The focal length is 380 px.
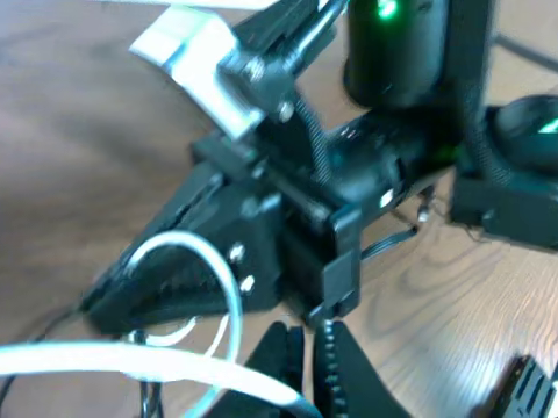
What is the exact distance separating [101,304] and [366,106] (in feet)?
0.488

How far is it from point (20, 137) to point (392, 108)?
0.362 metres

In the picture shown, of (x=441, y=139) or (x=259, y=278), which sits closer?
(x=259, y=278)

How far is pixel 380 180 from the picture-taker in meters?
0.185

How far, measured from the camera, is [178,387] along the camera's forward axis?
13.01 inches

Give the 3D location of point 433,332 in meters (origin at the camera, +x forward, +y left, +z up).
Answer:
(0.493, -0.208, -0.167)

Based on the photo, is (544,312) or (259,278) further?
(544,312)

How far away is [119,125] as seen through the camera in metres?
0.436

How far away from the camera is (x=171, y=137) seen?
0.460 m

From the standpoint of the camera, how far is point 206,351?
1.166 feet

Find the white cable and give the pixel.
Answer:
[108,362]

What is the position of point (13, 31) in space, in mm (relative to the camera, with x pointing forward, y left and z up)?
(436, 291, 195)

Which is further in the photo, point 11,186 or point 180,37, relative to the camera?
point 11,186

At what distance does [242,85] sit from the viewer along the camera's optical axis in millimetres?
130

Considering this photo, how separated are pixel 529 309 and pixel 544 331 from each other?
1.64 inches

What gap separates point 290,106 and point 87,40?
438mm

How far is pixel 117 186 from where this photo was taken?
0.399 meters

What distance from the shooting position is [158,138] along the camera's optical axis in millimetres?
452
